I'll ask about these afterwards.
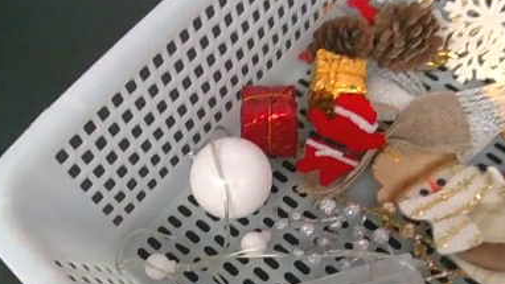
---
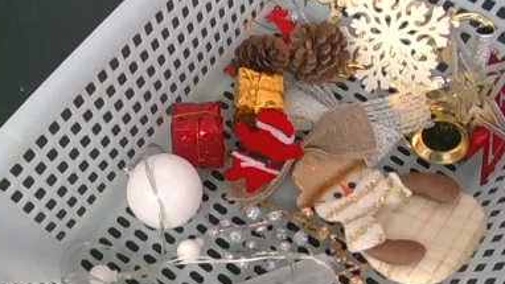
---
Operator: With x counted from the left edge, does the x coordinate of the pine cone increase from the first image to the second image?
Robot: No.
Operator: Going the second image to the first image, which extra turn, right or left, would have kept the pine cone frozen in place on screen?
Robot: Right.
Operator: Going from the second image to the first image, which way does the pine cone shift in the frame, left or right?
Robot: Right.
